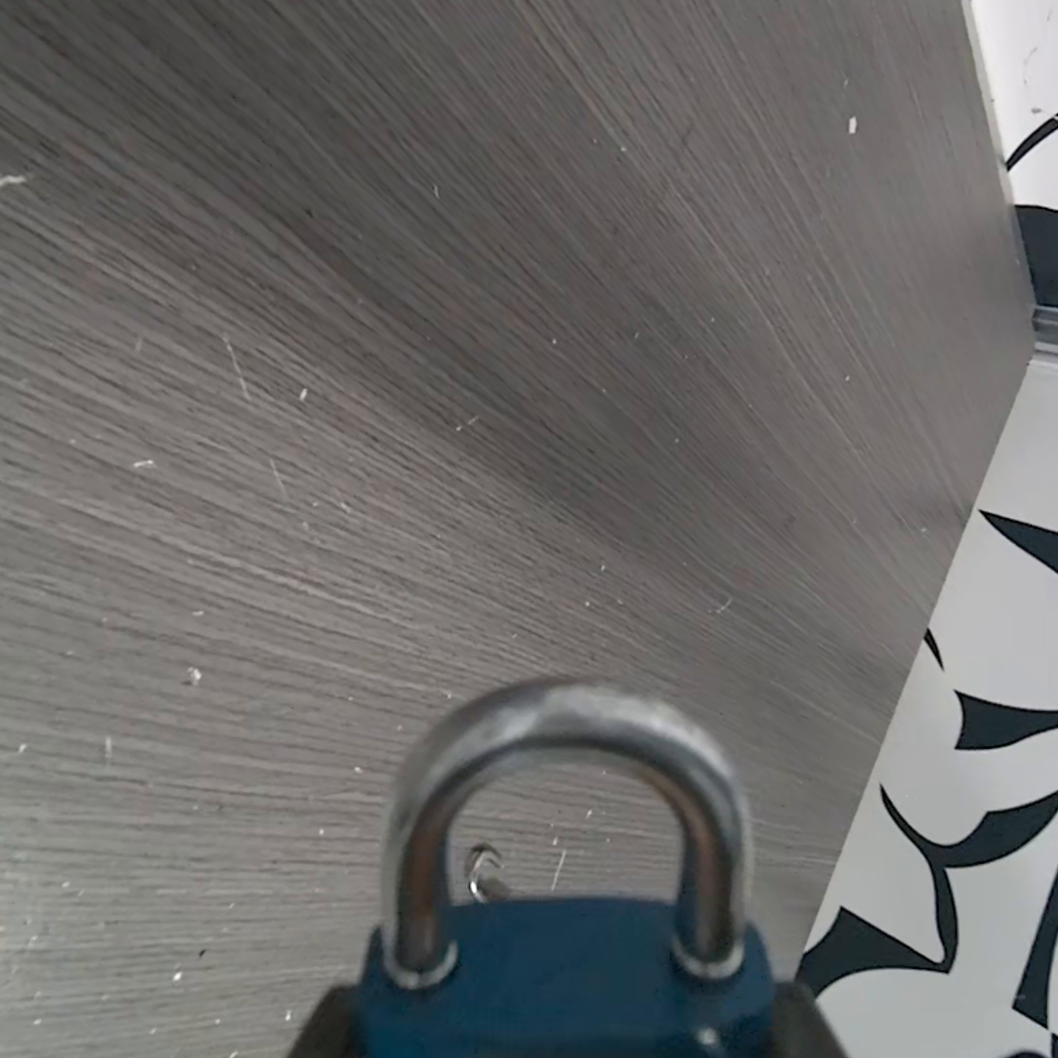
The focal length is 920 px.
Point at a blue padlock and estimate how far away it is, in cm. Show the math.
Position in the image: (563, 1025)
Edges: (366, 961), (770, 1010)
Span in the image = √((770 − 366)² + (1010 − 961)²) = 407 px
Real span ≈ 3.7 cm
Distance from the camera = focal length × real span / span in the image = 920 × 3.7 / 407 = 8.4 cm
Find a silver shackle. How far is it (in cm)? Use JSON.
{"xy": [544, 718], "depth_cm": 7.3}
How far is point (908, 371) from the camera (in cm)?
53.9
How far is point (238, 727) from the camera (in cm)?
24.4
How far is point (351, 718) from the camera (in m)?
0.274
